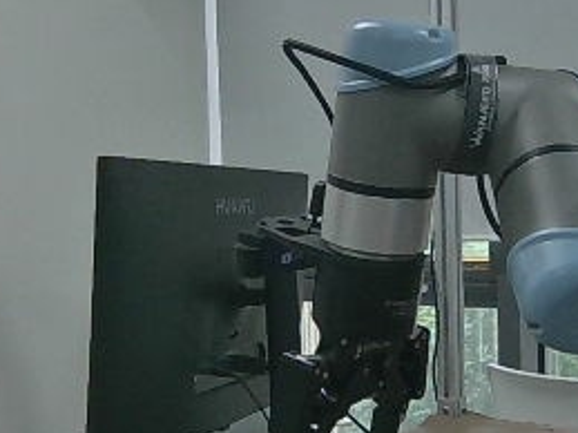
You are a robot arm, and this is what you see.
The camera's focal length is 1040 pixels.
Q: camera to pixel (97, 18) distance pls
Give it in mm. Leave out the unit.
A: 2641
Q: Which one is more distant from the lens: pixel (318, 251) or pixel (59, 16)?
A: pixel (59, 16)
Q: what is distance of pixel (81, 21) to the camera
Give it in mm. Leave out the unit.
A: 2594
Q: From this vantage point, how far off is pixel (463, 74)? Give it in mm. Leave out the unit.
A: 660
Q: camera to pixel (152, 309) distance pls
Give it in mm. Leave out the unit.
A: 1099
